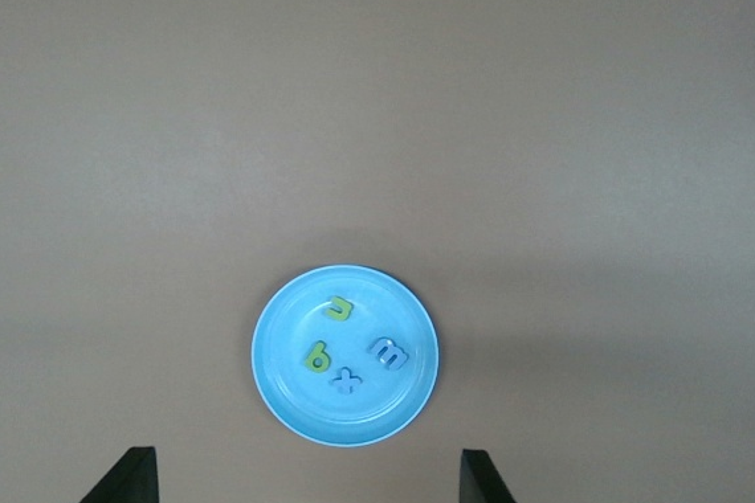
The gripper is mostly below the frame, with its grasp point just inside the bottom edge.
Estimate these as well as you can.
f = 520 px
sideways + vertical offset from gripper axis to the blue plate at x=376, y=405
right: 5.0 cm, down: 10.8 cm
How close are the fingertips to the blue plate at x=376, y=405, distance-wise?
41.8 cm
